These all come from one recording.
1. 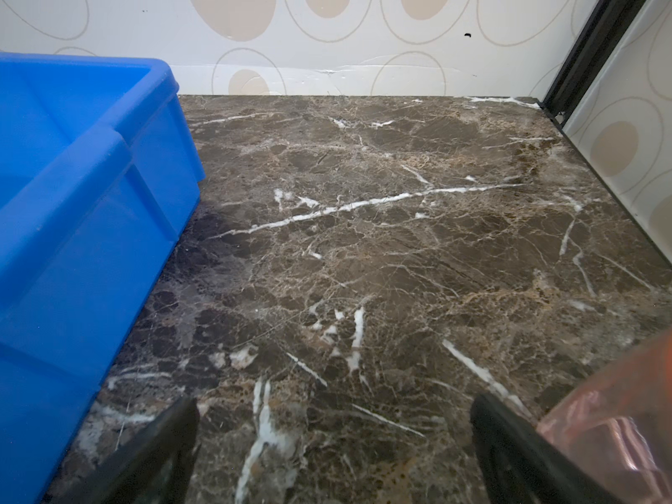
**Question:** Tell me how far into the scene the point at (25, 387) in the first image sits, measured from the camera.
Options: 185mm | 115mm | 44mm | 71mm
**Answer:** 115mm

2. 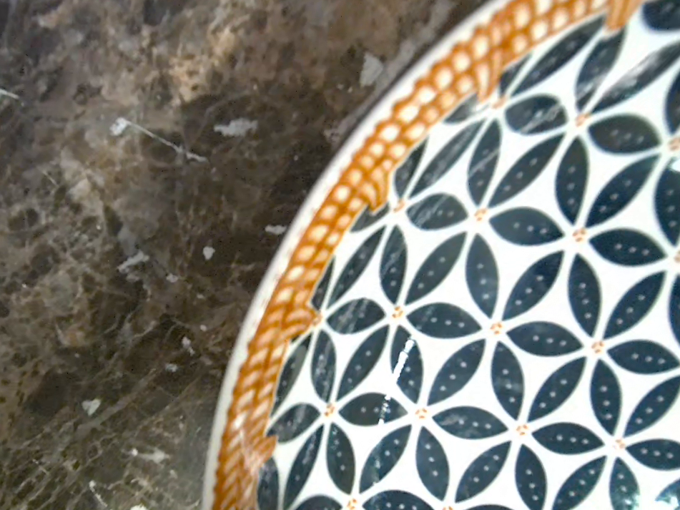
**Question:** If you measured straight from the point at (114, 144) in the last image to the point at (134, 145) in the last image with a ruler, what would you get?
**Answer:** 5mm

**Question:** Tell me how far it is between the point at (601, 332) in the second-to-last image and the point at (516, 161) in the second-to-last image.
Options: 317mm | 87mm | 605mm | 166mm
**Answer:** 166mm

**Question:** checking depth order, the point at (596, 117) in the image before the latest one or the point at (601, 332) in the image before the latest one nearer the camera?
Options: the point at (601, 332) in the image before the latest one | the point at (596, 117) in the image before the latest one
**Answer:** the point at (601, 332) in the image before the latest one

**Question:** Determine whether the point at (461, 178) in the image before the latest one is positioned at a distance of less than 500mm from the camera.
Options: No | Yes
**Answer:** Yes

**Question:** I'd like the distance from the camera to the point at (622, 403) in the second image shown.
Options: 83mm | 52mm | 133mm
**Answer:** 133mm

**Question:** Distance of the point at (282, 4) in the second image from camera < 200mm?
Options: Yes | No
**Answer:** Yes

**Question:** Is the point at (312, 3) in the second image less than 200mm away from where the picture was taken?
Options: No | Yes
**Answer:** Yes

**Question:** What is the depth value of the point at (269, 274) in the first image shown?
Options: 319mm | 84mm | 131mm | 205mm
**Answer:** 205mm

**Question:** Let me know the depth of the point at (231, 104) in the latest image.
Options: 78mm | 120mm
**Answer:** 120mm

